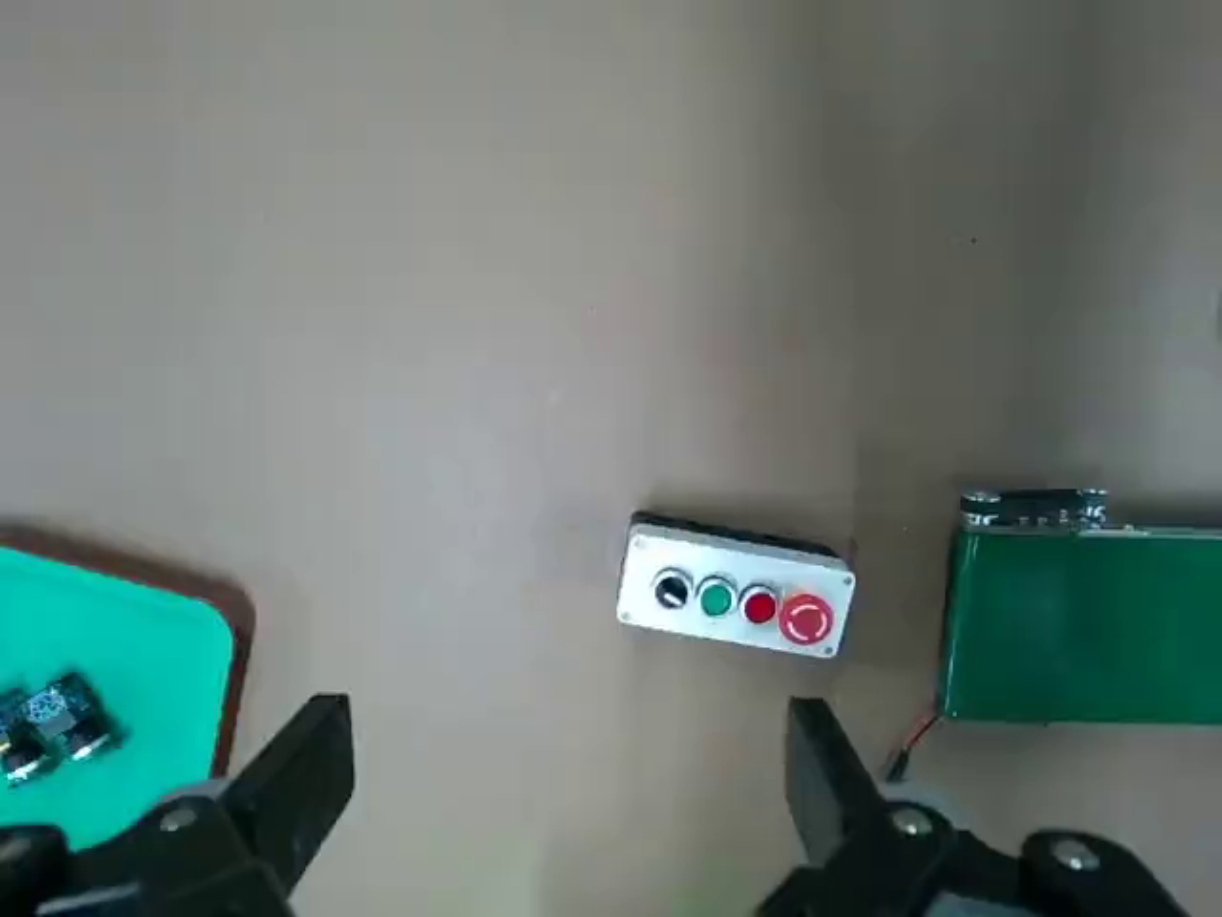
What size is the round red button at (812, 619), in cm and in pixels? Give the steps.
Actual size ≈ 3.9 cm
Endpoints: (779, 619), (833, 619)
Apparent size = 833 - 779 = 54 px
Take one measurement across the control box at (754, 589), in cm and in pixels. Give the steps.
Actual size ≈ 17.2 cm
Endpoints: (624, 566), (849, 607)
Apparent size = √((849 - 624)² + (607 - 566)²) = 229 px
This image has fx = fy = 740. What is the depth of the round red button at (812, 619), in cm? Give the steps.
Distance from the camera = focal length · actual size / apparent size = 740 · 3.9 / 54 = 53.4 cm
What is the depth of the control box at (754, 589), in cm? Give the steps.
Distance from the camera = focal length · actual size / apparent size = 740 · 17.2 / 229 = 55.6 cm
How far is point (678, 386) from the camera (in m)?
0.591
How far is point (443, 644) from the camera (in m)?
0.637
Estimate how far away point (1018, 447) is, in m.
0.596
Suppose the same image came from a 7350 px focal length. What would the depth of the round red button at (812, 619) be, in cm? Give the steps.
Distance from the camera = focal length · actual size / apparent size = 7350 · 3.9 / 54 = 530.8 cm
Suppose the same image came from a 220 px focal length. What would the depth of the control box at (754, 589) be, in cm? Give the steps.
Distance from the camera = focal length · actual size / apparent size = 220 · 17.2 / 229 = 16.5 cm
